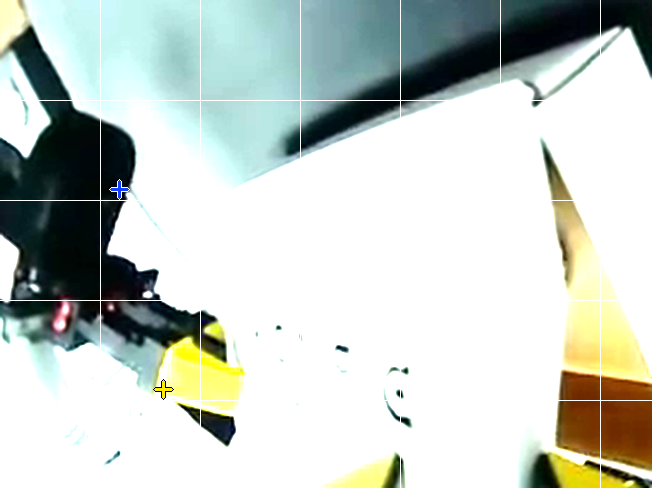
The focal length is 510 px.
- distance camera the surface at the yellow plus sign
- 9.0 inches
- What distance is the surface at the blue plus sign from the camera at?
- 10.3 inches
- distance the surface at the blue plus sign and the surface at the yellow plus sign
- 4.2 inches
